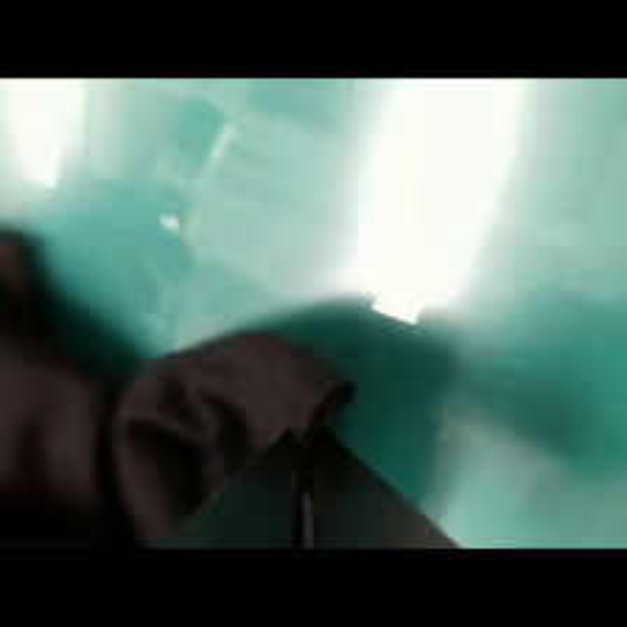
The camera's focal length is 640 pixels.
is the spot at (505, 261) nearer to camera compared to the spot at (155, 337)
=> yes
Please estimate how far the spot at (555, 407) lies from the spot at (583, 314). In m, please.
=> 0.022 m
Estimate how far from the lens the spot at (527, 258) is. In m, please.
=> 0.140 m
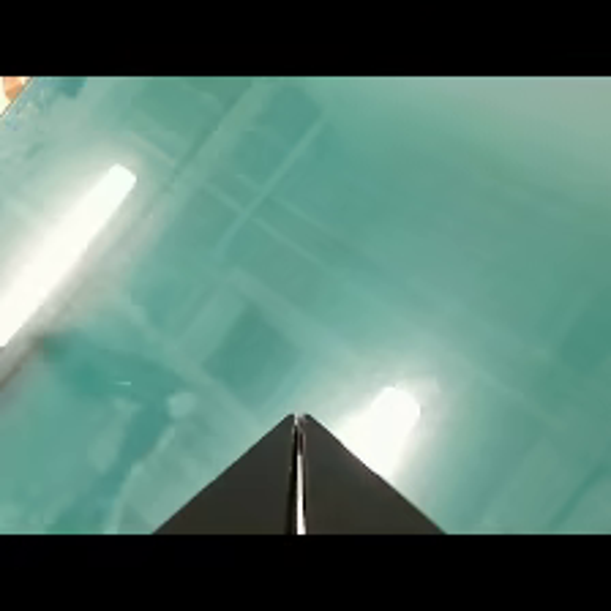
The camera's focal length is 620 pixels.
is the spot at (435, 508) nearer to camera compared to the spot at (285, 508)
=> no
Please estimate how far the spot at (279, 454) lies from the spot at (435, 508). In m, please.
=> 0.312 m
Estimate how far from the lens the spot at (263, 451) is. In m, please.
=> 0.140 m
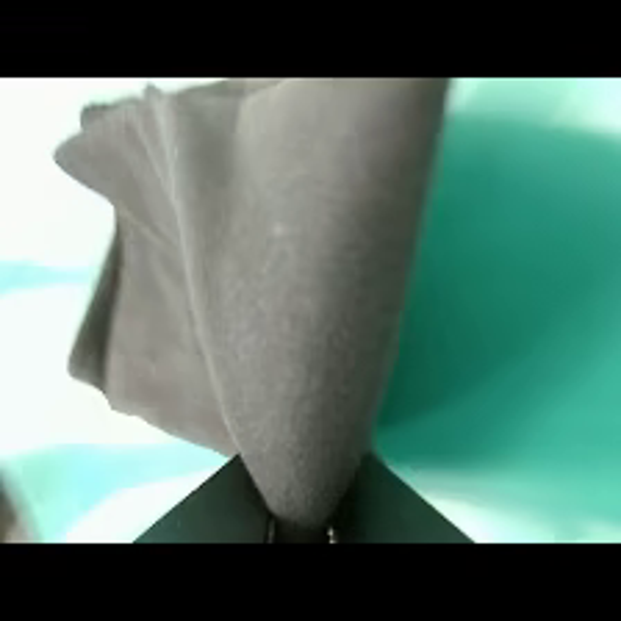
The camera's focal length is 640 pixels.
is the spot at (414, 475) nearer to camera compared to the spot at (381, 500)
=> no
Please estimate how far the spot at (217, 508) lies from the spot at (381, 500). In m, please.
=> 0.031 m
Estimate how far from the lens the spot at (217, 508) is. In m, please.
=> 0.115 m
